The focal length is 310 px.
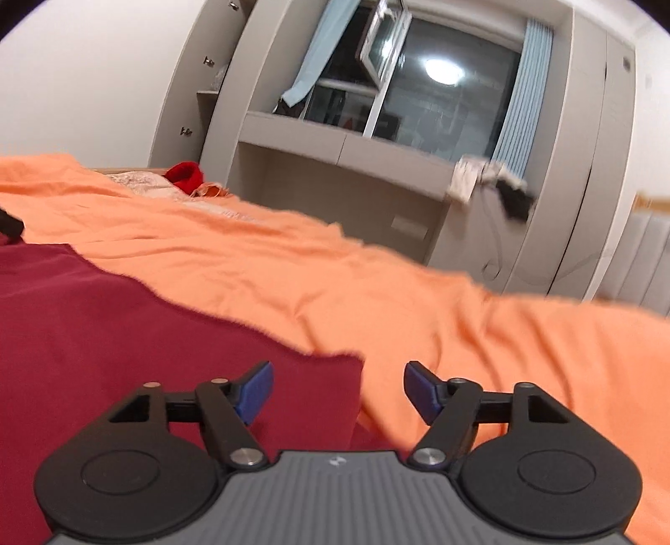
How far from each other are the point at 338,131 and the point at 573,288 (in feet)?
5.35

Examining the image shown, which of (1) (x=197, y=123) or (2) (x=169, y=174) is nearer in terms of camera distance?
(2) (x=169, y=174)

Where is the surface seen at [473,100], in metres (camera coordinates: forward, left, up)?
(1.986, -1.073, 1.560)

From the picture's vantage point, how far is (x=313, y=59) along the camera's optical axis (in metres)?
1.75

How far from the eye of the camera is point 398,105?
2118mm

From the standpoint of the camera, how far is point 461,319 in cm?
39.0

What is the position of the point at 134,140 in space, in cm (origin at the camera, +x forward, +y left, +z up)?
(144.4, 128.7, 95.6)

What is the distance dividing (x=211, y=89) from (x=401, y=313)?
90.13 inches

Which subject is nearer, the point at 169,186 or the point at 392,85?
the point at 169,186

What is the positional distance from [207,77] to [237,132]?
62.2 cm

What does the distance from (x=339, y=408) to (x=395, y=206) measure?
2.08 meters

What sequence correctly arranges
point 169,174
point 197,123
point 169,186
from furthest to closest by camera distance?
point 197,123
point 169,174
point 169,186

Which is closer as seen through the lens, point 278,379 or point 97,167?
point 278,379

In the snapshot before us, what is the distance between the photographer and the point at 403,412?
22.8 cm

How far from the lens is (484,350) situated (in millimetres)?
302

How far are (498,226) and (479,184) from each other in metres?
0.25

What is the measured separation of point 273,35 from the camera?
4.711 feet

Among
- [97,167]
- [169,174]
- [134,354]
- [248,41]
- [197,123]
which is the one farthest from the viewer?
[197,123]

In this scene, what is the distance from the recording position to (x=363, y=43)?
1.43 m

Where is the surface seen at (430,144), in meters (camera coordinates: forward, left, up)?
(2.179, -0.708, 1.180)

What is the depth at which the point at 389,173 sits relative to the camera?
5.179 ft

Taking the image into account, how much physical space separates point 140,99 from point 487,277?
7.592ft

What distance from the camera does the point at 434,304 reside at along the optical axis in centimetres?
45.4
